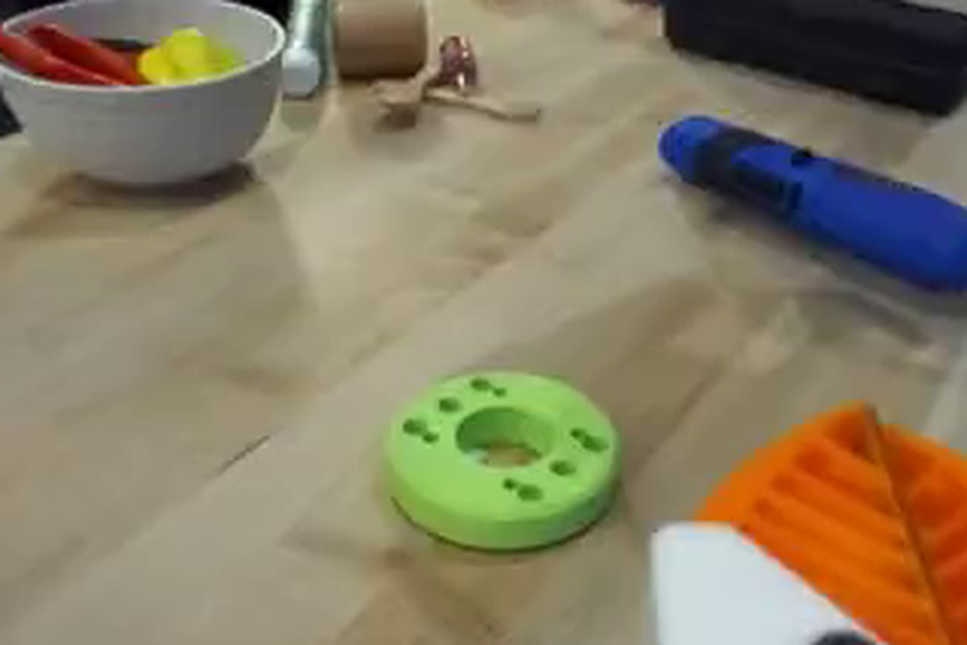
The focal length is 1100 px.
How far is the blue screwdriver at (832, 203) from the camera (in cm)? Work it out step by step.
True size ≈ 4.4 cm
Edge pixels: (816, 243), (848, 165)
Size in pixels = √((848 - 816)² + (243 - 165)²) = 84 px
Distance = focal length · true size / size in pixels = 1100 · 4.4 / 84 = 57.6 cm
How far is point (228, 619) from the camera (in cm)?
36.7
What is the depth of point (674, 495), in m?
0.434
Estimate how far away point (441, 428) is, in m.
0.423
